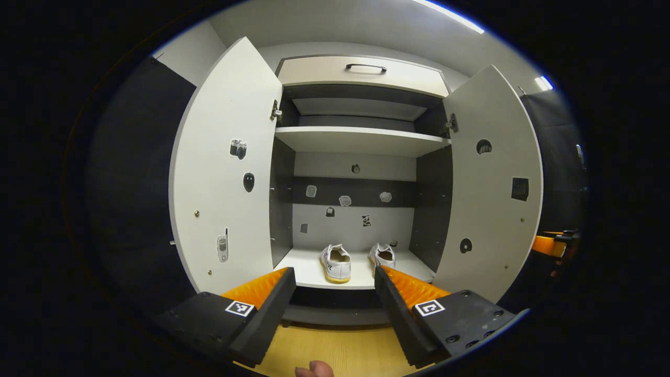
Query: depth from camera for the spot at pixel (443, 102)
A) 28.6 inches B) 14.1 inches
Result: B)
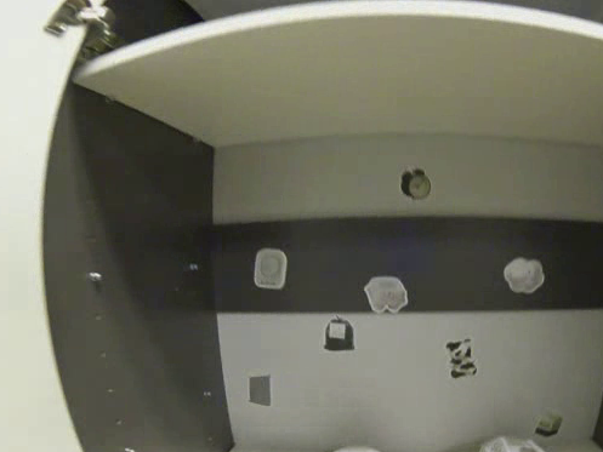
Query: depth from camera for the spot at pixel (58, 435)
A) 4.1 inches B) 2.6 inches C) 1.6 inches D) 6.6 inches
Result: D)
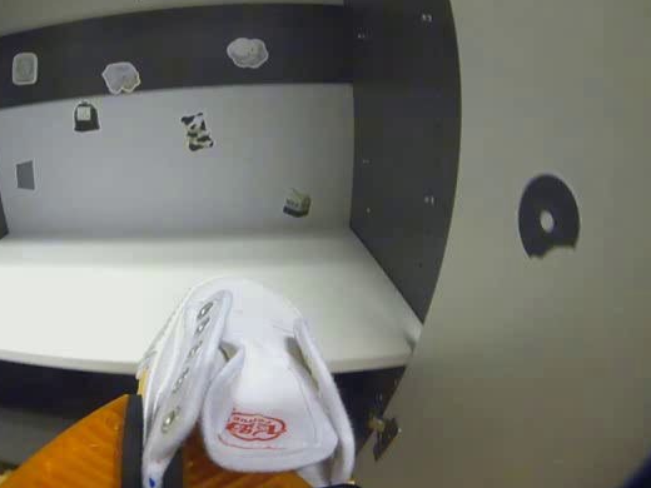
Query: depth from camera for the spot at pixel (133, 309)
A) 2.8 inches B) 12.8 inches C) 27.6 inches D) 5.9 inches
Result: B)
